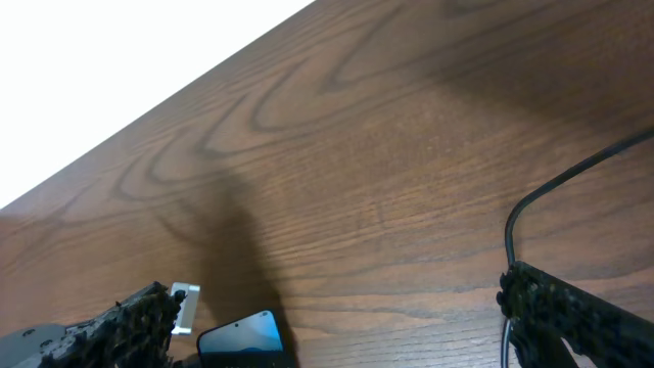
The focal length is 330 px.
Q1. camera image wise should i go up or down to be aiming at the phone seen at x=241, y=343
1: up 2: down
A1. 2

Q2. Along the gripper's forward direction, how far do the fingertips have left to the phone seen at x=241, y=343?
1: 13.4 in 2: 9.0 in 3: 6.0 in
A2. 3

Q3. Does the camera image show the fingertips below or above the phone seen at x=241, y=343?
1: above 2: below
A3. 1

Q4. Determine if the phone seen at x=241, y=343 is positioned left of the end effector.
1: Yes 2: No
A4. 1

